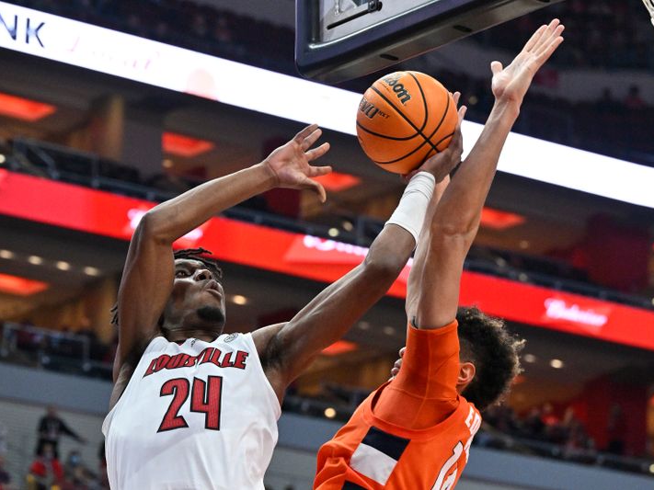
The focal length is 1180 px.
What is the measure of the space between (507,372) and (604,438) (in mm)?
21163

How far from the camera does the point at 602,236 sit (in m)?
24.4

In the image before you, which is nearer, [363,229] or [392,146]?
[392,146]

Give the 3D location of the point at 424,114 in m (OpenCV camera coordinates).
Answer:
(0.30, -0.40, 3.59)

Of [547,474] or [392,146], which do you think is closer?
[392,146]

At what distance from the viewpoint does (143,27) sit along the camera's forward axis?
19208 mm

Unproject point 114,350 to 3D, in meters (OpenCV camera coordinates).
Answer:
(-3.14, 1.57, 17.49)

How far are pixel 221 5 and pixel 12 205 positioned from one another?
6021mm

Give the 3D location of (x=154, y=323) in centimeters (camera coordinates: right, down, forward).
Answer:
(-54, 24, 368)

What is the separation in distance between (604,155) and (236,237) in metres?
7.50

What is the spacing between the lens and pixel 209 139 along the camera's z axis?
2279 cm

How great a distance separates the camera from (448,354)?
326 cm

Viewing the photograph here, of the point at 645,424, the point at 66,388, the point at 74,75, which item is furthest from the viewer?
the point at 645,424

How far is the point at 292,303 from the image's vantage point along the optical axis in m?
22.0

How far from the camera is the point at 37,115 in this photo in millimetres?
22153

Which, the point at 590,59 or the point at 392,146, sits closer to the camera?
the point at 392,146

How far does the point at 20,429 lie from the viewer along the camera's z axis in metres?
15.2

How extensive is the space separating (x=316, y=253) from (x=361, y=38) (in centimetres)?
1593

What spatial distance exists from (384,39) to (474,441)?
1488 centimetres

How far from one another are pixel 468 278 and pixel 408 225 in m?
17.3

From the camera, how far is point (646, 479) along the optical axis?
64.9 ft

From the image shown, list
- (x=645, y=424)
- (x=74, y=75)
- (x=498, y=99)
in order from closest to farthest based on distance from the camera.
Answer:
(x=498, y=99) → (x=74, y=75) → (x=645, y=424)

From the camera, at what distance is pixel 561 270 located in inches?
911
